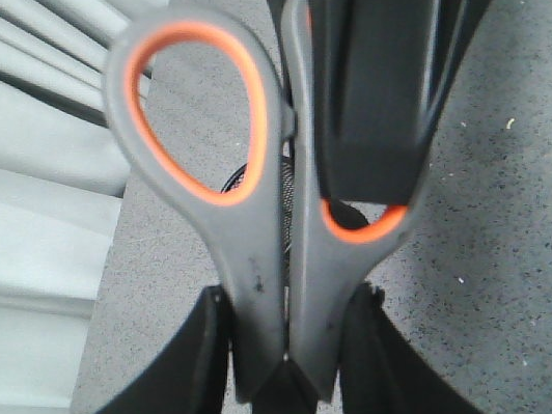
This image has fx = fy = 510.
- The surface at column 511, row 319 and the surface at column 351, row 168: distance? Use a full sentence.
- From the surface at column 511, row 319 to the surface at column 351, row 168 it is 271 mm.
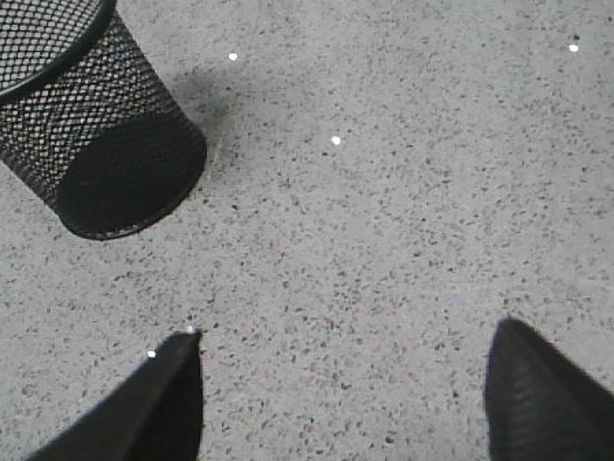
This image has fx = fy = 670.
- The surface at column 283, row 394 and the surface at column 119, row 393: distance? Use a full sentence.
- From the surface at column 283, row 394 to the surface at column 119, row 393 it is 167 mm.
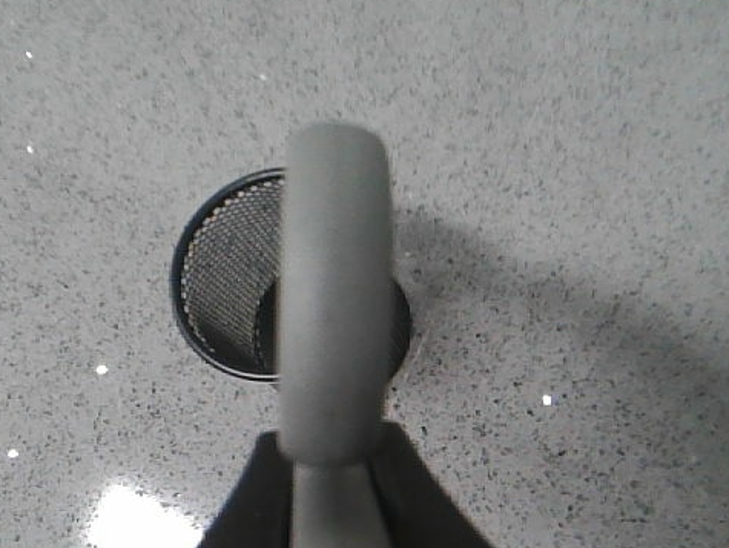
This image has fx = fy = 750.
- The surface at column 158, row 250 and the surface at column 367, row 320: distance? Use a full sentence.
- From the surface at column 158, row 250 to the surface at column 367, row 320 it is 369 mm.
